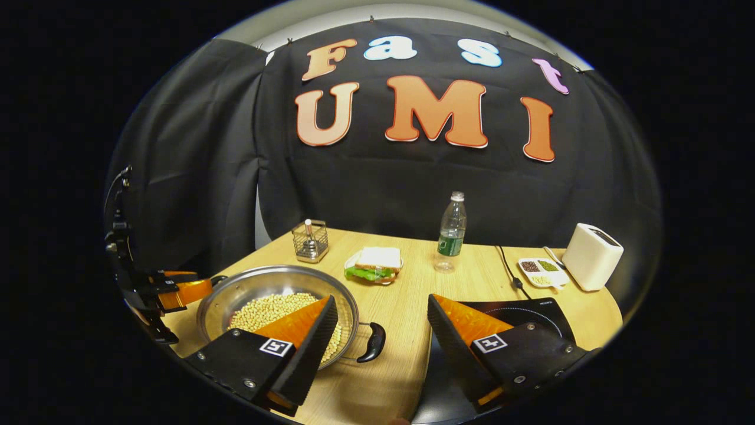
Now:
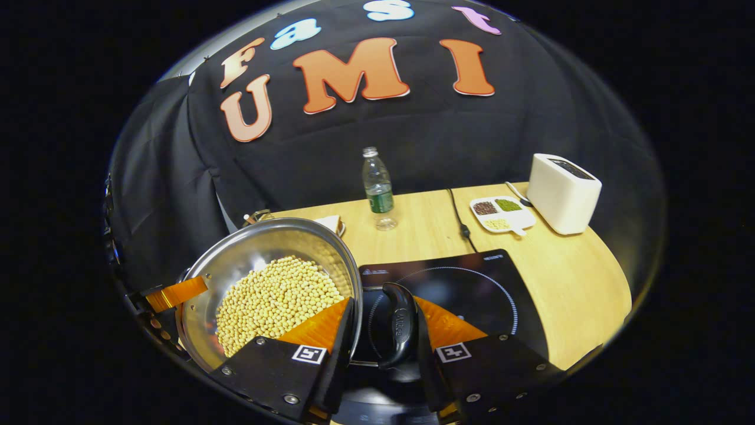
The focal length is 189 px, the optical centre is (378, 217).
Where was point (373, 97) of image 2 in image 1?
[454, 142]
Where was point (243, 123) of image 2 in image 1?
[315, 125]
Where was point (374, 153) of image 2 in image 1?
[461, 199]
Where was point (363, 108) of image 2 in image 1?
[442, 150]
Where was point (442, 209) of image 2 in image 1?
[493, 262]
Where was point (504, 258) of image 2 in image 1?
[553, 303]
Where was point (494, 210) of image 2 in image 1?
[537, 269]
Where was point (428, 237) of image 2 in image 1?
[484, 284]
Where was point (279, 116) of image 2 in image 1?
[354, 131]
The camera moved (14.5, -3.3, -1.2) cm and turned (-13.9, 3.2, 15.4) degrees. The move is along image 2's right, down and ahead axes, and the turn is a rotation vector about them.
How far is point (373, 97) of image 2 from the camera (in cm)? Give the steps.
Same point in image 1: (454, 142)
Lens distortion: too large to triangulate
Depth ≈ 49.6 cm
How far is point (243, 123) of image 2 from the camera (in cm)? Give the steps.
Same point in image 1: (315, 125)
Lens distortion: too large to triangulate
Depth ≈ 54.0 cm
